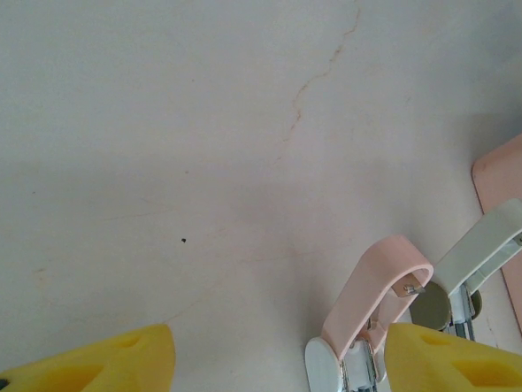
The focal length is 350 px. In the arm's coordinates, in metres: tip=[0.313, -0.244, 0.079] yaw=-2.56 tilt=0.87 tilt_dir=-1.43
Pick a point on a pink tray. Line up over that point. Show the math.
Pink tray: at (506, 174)
Spot straight below the gripper: (213, 336)
Offset right in the picture ≈ 0.182 m
Offset up in the picture ≈ 0.095 m
Picture right, in the arm's axes = (cos(yaw), sin(yaw)) = (cos(-2.56), sin(-2.56)) = (-0.836, -0.549)
Picture up, in the arm's axes = (-sin(yaw), cos(yaw)) = (0.549, -0.836)
Move = offset right × picture right + offset up × picture up = 0.182 × (-0.836, -0.549) + 0.095 × (0.549, -0.836) = (-0.100, -0.179) m
Goal = tip + move = (0.313, -0.244) + (-0.100, -0.179) = (0.213, -0.423) m
Distance to move = √((-0.100)² + (-0.179)²) = 0.205 m
Lined up already (within 0.02 m)? 0.205 ≥ 0.02, so no
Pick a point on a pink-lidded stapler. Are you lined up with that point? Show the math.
Pink-lidded stapler: at (342, 358)
Spot straight below the gripper: (213, 336)
Offset right in the picture ≈ 0.047 m
Offset up in the picture ≈ -0.009 m
Picture right, in the arm's axes = (cos(yaw), sin(yaw)) = (cos(-2.56), sin(-2.56)) = (-0.836, -0.549)
Picture up, in the arm's axes = (-sin(yaw), cos(yaw)) = (0.549, -0.836)
Move = offset right × picture right + offset up × picture up = 0.047 × (-0.836, -0.549) + (-0.009) × (0.549, -0.836) = (-0.044, -0.018) m
Goal = tip + move = (0.313, -0.244) + (-0.044, -0.018) = (0.269, -0.262) m
Distance to move = √((-0.044)² + (-0.018)²) = 0.048 m
Lined up (within 0.02 m)? 0.048 ≥ 0.02, so no
